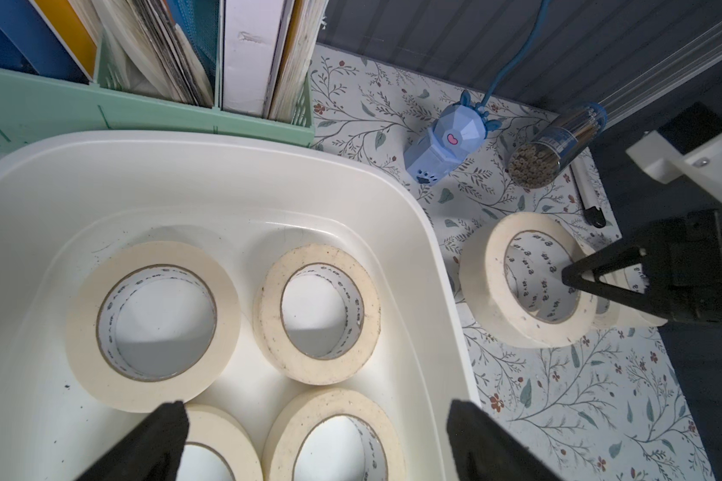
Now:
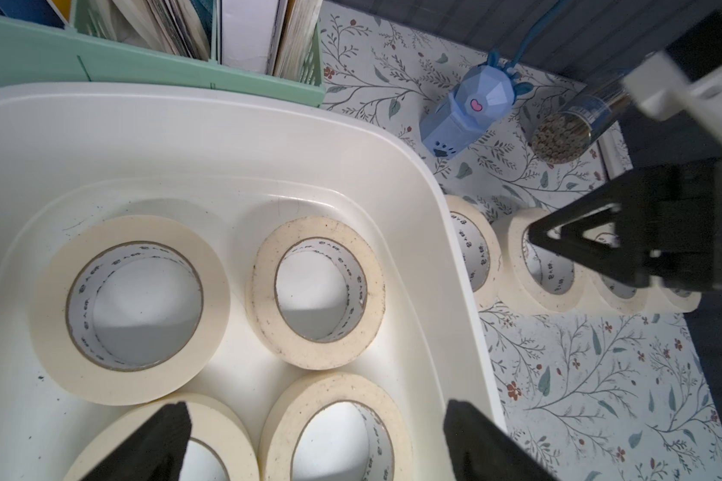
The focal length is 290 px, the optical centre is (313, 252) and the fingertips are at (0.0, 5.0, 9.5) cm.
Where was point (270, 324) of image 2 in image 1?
[276, 342]
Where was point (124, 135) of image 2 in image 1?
[141, 172]
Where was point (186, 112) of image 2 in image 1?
[195, 153]
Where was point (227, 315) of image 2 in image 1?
[237, 333]
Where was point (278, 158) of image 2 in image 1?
[280, 191]
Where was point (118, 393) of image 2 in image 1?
[138, 401]
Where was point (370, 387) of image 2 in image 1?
[366, 402]
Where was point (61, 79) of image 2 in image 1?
[86, 128]
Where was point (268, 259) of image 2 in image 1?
[275, 282]
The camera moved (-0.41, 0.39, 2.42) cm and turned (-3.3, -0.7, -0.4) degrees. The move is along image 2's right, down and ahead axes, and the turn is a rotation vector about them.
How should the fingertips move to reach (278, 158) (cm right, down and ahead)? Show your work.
Match in image 1: (280, 191)
Lens distortion: small, but non-square pixels can throw off triangulation
Estimated depth: about 24.5 cm
Right of the camera: about -3.0 cm
Down from the camera: about -7.4 cm
Offset = (right, down, depth) - fingertips = (-3.0, -7.4, 24.5) - (0.0, 5.0, 9.5) = (-3.0, -12.4, 15.0) cm
Is that point where the fingertips would close? no
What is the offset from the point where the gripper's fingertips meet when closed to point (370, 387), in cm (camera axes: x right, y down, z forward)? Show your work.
Match in image 1: (366, 402)
Lens distortion: small, but non-square pixels can throw off triangulation
Estimated depth: about 22.8 cm
Right of the camera: about 4.5 cm
Down from the camera: about 9.9 cm
Offset = (right, down, depth) - fingertips = (4.5, 9.9, 22.8) - (0.0, 5.0, 9.5) = (4.5, 4.9, 13.3) cm
Is that point where the fingertips would close? no
